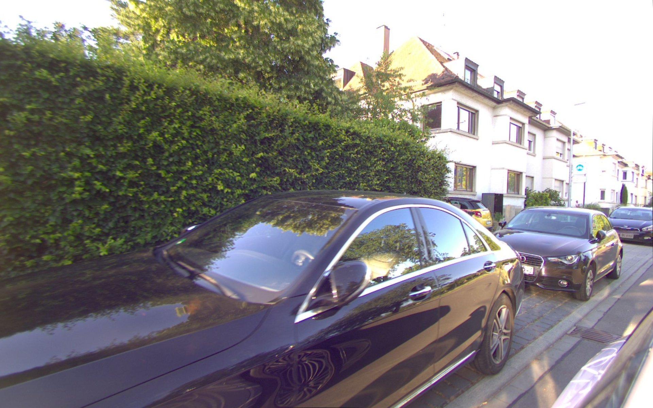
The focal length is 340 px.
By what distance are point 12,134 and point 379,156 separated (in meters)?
6.52

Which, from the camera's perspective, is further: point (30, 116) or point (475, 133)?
point (475, 133)

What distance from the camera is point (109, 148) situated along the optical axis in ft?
14.7

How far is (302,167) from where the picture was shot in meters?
6.73

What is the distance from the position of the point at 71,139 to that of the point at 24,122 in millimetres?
465

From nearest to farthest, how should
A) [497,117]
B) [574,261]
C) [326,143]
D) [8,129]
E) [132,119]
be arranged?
1. [8,129]
2. [132,119]
3. [574,261]
4. [326,143]
5. [497,117]

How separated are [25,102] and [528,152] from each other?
80.0ft

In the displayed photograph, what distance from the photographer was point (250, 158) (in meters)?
5.86

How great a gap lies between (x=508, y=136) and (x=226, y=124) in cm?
1883

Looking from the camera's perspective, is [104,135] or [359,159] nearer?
[104,135]

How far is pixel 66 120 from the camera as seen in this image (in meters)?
4.13

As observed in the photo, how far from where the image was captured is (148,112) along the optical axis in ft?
15.5

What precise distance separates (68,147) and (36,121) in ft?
1.33

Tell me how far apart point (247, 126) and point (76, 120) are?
7.76ft

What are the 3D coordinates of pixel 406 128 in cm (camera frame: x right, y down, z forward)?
(268, -221, 1074)

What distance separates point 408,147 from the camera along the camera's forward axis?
8898 millimetres

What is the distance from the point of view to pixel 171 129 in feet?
16.0

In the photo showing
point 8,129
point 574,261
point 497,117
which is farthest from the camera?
point 497,117

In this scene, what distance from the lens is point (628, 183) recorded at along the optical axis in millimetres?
46694

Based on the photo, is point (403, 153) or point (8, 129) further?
point (403, 153)

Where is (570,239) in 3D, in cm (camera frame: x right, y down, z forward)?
(406, 61, 553)

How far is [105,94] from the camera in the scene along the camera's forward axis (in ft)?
14.2

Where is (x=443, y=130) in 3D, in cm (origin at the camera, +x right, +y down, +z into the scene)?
(611, -338, 1702)
